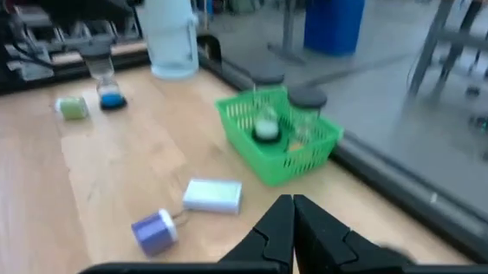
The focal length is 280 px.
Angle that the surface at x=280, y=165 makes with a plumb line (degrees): 10
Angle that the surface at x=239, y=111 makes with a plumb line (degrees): 12
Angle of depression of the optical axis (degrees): 35
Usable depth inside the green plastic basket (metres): 0.06
